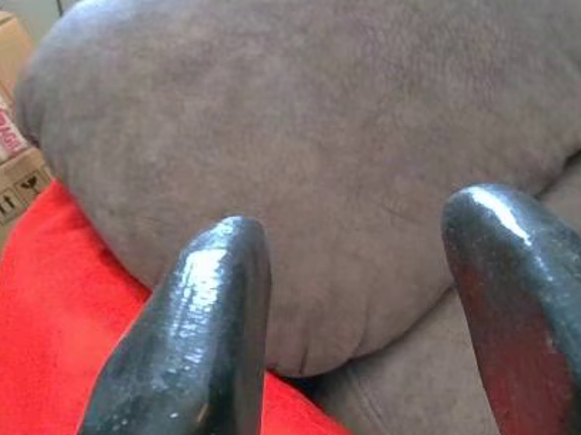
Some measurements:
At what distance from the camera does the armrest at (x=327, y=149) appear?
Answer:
~26.8 cm
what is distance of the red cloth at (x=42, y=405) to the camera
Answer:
~28.5 cm
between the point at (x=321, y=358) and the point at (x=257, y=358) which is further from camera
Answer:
the point at (x=321, y=358)
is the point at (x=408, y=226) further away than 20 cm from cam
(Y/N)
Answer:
Y
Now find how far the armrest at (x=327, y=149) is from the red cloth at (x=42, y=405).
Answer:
~18.9 cm
